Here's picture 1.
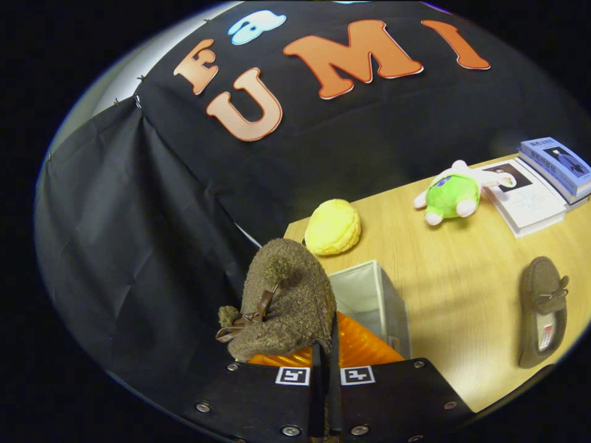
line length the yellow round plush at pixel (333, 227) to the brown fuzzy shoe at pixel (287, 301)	37 cm
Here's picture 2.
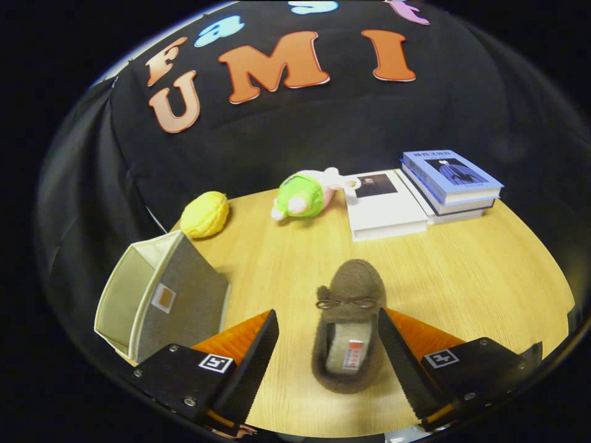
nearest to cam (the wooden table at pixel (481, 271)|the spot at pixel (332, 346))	the spot at pixel (332, 346)
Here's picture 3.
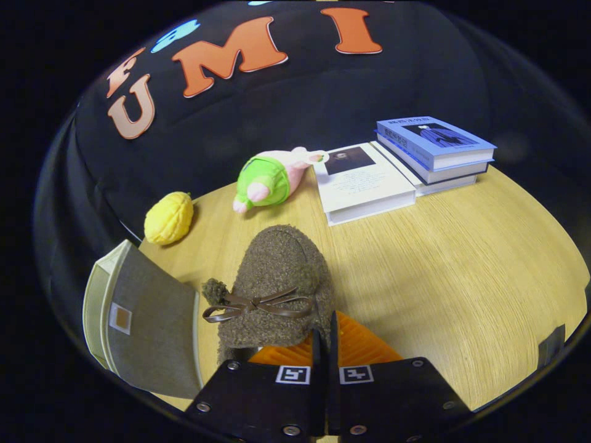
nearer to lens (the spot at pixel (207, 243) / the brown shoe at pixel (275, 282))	the brown shoe at pixel (275, 282)
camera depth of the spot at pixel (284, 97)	53 cm
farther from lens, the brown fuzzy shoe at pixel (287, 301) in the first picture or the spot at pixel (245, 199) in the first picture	the spot at pixel (245, 199) in the first picture
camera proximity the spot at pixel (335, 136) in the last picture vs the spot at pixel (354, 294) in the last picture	the spot at pixel (354, 294) in the last picture
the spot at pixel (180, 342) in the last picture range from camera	21 cm
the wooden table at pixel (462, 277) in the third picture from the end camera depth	27 cm
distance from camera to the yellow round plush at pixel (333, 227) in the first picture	48 cm
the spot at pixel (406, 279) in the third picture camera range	22 cm
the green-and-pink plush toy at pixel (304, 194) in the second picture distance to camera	43 cm
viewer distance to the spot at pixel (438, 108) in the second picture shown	48 cm
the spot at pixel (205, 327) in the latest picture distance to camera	27 cm
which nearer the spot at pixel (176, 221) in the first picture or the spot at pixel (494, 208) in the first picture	the spot at pixel (494, 208) in the first picture
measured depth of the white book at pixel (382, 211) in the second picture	40 cm
